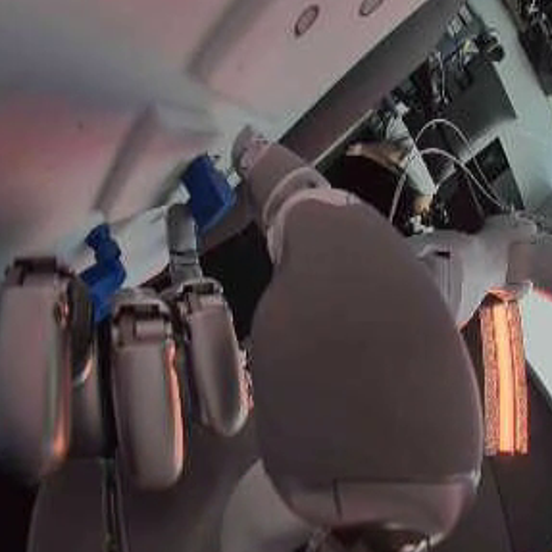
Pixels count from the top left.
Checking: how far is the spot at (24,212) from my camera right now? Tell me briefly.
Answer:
Depth: 2.4 inches.
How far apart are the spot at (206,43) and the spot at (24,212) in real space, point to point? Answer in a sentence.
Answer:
They're about 3.1 inches apart.
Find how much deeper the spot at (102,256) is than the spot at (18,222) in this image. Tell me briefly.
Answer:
About 2.1 inches.
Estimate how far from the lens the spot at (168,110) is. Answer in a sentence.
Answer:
It's 3.3 inches away.
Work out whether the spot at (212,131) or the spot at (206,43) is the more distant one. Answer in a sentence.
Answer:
The spot at (212,131) is further away.
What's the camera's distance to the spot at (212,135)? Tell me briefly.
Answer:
About 4.7 inches from the camera.
